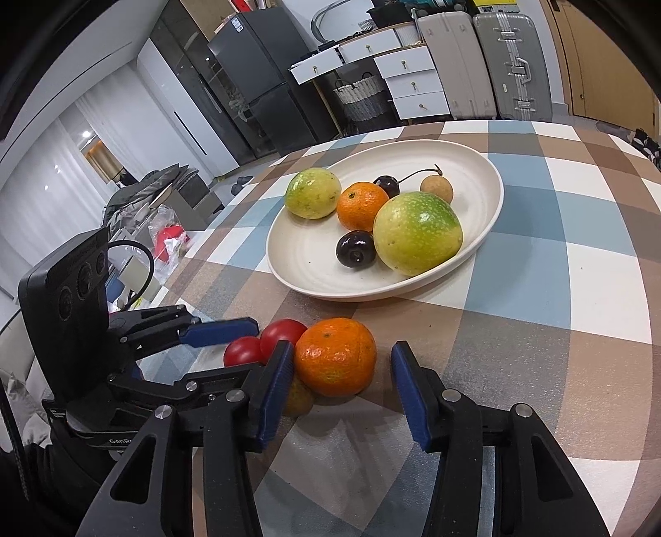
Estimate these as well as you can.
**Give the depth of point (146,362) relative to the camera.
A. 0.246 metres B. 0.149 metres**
A.

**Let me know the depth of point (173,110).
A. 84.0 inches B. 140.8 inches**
A.

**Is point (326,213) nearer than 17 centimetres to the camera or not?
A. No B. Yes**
A.

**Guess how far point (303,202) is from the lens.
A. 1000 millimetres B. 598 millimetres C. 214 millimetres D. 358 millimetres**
C.

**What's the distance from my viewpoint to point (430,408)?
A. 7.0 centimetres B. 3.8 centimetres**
A.

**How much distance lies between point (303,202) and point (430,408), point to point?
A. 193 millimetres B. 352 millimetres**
A.

